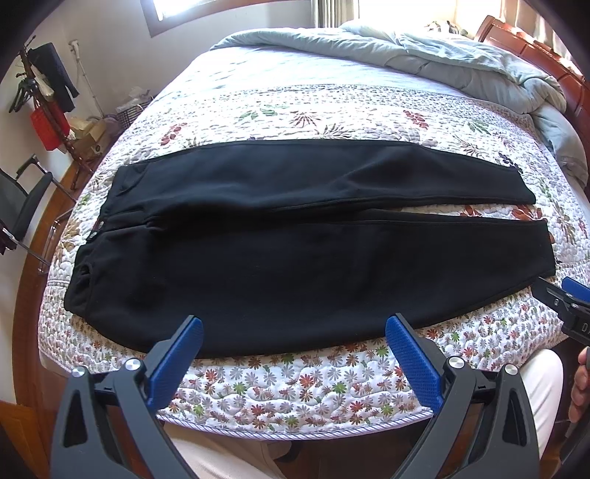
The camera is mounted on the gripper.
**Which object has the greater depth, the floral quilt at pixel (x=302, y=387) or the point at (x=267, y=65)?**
the point at (x=267, y=65)

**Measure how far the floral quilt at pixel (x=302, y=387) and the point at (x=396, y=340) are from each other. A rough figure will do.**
0.14 m

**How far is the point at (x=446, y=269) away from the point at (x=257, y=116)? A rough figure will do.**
0.47 m

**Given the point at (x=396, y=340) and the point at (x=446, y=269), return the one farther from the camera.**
the point at (x=446, y=269)

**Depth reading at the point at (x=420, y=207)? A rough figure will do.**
0.29 m

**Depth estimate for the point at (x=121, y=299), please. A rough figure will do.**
0.23 m

